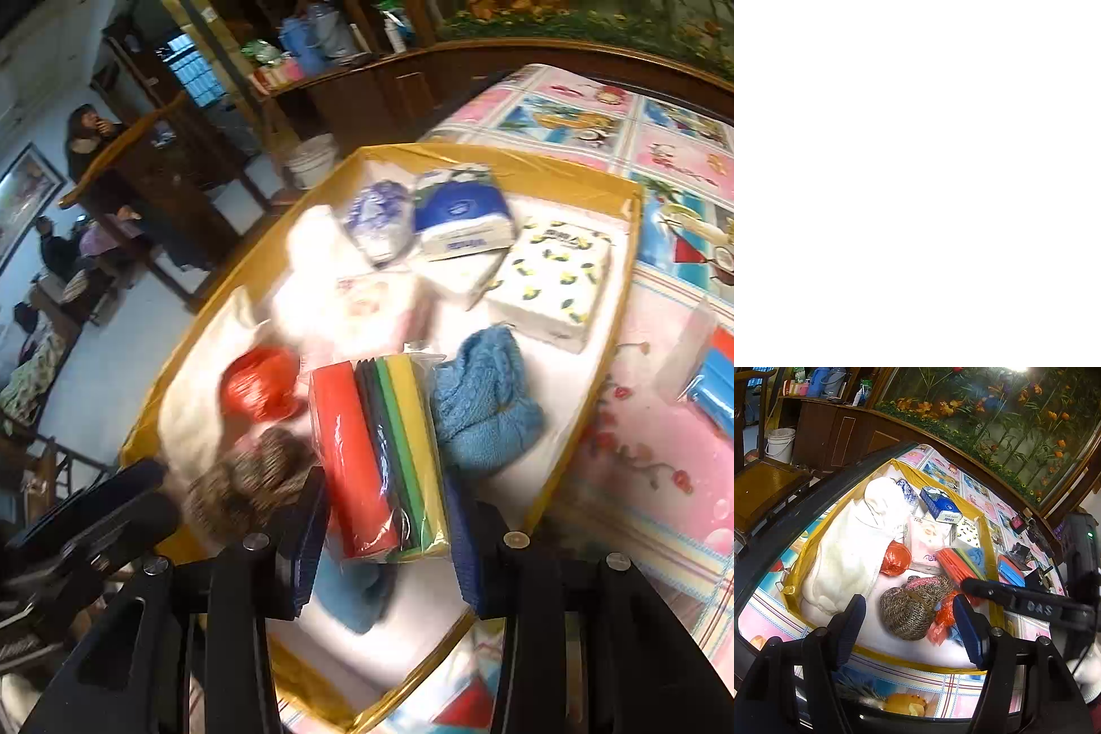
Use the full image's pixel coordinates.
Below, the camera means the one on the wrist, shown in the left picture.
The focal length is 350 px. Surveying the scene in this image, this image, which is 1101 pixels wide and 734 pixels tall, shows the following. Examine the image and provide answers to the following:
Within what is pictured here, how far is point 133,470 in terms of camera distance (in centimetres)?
12.0

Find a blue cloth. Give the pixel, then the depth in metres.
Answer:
(484, 407), 0.138 metres

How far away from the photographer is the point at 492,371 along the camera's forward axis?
5.60 inches

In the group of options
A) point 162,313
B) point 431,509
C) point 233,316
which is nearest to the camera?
point 431,509

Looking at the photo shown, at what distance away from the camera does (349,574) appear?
0.418 ft

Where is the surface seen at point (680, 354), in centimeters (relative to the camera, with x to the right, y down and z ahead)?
(15.9, -1.0, 12.4)

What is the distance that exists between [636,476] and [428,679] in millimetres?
139

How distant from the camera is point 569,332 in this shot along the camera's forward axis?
15.4 centimetres

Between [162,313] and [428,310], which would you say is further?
[162,313]

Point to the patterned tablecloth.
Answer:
(679, 497)

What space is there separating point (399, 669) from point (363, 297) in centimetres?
20.4

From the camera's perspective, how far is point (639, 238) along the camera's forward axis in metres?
0.183

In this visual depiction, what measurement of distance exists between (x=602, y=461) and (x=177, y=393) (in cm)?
26.7

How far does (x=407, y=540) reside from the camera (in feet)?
0.387

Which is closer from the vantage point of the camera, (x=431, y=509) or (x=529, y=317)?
(x=431, y=509)

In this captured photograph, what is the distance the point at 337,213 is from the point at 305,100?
178.4cm

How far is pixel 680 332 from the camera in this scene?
0.143 metres

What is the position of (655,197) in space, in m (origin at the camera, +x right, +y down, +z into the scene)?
(0.240, -0.150, 0.193)

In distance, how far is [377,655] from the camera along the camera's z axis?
0.128 metres
